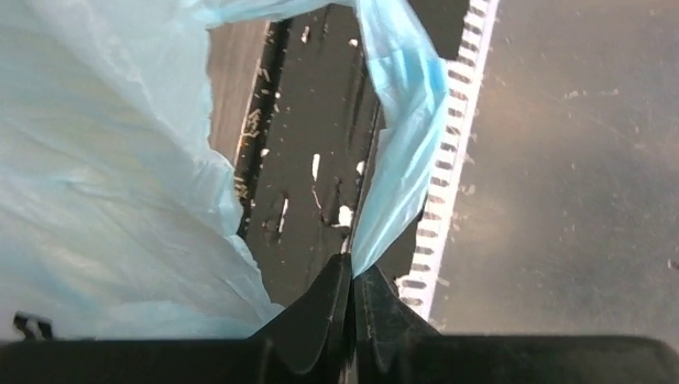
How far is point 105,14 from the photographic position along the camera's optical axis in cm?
21.8

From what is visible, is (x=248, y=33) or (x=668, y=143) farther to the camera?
(x=668, y=143)

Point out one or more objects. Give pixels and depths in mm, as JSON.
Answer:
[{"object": "light-blue plastic bag", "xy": [57, 139], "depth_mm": 219}]

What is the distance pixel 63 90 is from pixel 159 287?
0.101 metres

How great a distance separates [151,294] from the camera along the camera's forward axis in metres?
0.237

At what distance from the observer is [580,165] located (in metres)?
0.346

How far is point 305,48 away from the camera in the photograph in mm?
260

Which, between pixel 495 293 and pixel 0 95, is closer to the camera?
pixel 0 95

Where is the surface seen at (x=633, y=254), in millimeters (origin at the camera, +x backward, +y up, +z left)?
(-377, -52, -241)

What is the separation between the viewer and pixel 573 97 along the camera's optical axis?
1.108ft

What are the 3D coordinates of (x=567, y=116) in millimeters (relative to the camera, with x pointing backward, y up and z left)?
(-337, 55, -164)

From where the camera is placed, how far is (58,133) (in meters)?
0.219

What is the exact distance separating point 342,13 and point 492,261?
0.613 feet

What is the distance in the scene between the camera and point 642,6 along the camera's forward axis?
14.14 inches

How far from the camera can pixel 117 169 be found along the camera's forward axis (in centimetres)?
22.7

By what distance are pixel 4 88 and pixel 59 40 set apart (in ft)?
0.102

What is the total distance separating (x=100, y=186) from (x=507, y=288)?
26.1 centimetres

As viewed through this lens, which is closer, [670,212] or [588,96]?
[588,96]
